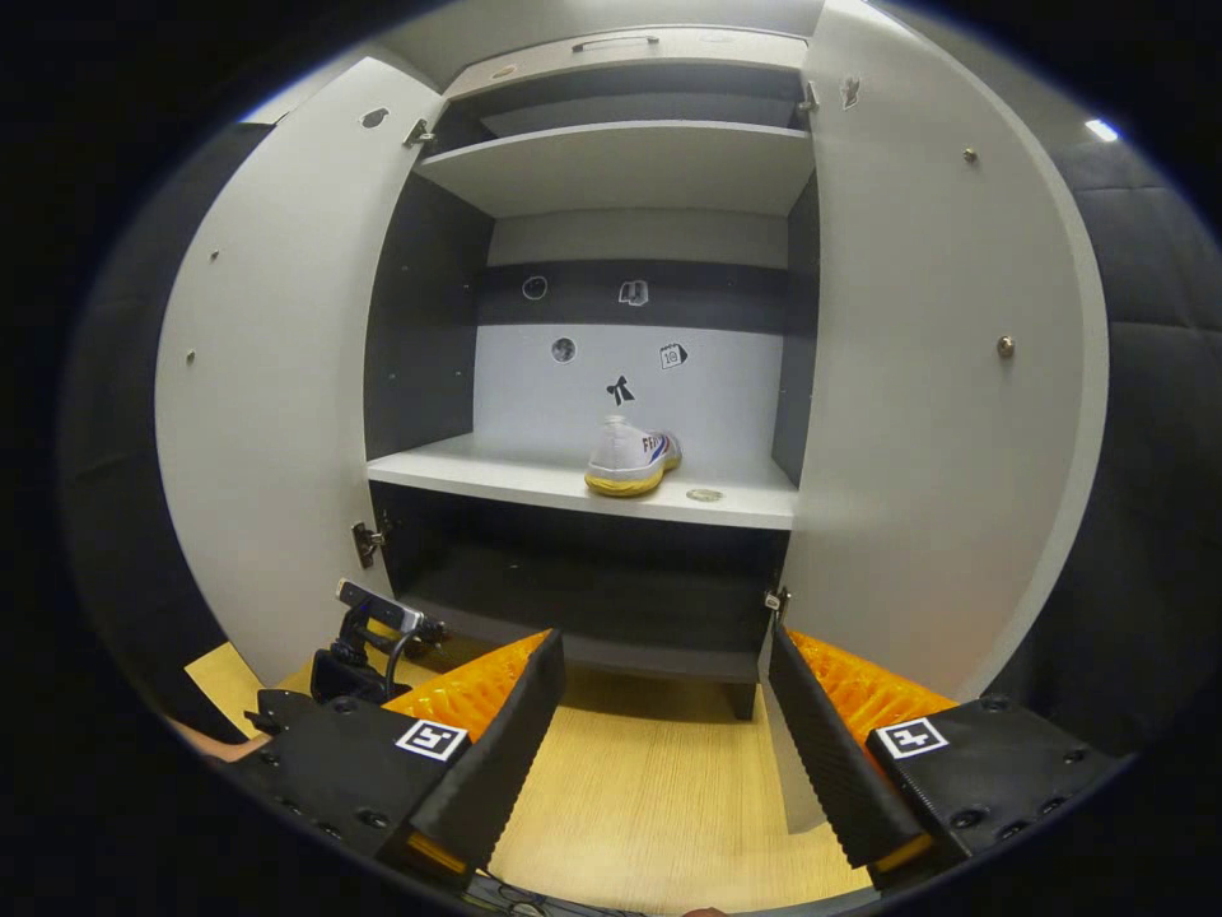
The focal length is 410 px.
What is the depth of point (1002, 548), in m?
0.09
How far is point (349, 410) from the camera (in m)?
0.33
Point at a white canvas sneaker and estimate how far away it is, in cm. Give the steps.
Position in the image: (640, 454)
Edge pixels: (596, 449), (663, 473)
Size in pixels = √((663 − 596)² + (473 − 449)²) = 71 px
Actual size ≈ 6.4 cm
Depth = focal length × actual size / size in pixels = 410 × 6.4 / 71 = 37.0 cm
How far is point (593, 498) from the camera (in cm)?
35.0
